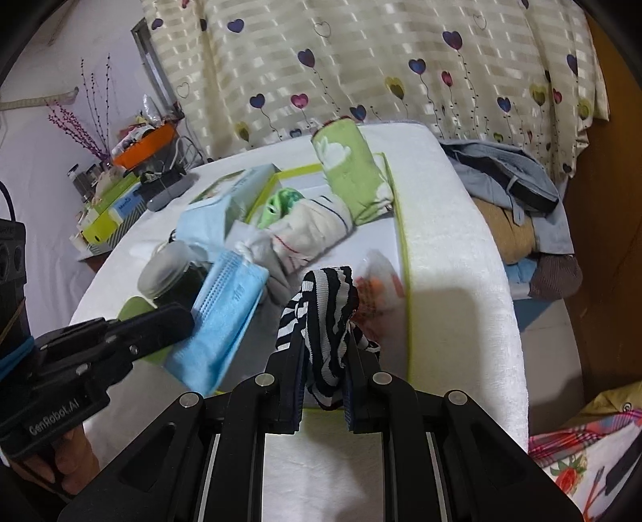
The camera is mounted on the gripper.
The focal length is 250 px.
| point 469,347 camera range (centimeters) | 13.5 |
| depth reading for point 157,402 (centimeters) | 16.9 |
| lens-to-point 468,249 distance (centimeters) | 18.5 |
| range point 521,169 to point 469,347 (centimeters) | 55.1 |
| closest between point 521,169 and point 139,340 | point 139,340 |
| closer one (point 135,328, point 453,355) | point 135,328 |
| straight-line distance point 468,249 to point 135,328 (centimeters) | 24.4 |
